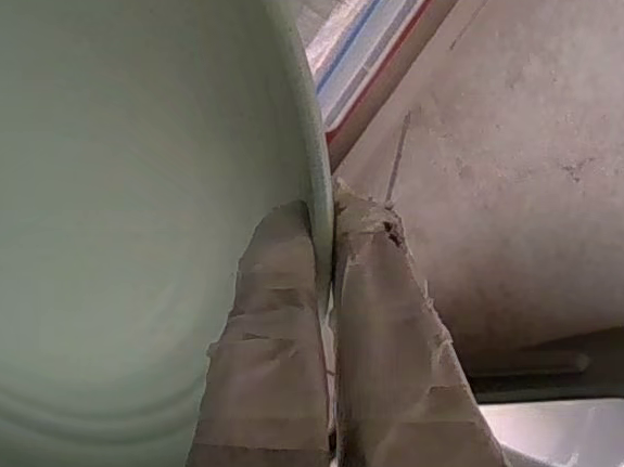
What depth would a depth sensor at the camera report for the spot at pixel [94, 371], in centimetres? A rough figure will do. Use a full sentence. The photo places the spot at pixel [94, 371] at a depth of 19 centimeters.
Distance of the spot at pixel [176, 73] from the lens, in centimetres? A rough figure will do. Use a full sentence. The camera is separated from the spot at pixel [176, 73] by 15 centimeters.
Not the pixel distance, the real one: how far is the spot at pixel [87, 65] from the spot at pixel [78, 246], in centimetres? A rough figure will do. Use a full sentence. Between the spot at pixel [87, 65] and the spot at pixel [78, 246], the distance is 5 centimeters.
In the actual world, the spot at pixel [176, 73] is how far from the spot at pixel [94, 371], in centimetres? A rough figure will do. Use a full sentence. Taking depth into account, the spot at pixel [176, 73] and the spot at pixel [94, 371] are 9 centimeters apart.
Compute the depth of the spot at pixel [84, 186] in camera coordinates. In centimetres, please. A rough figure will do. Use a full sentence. The spot at pixel [84, 186] appears at a camera distance of 17 centimeters.
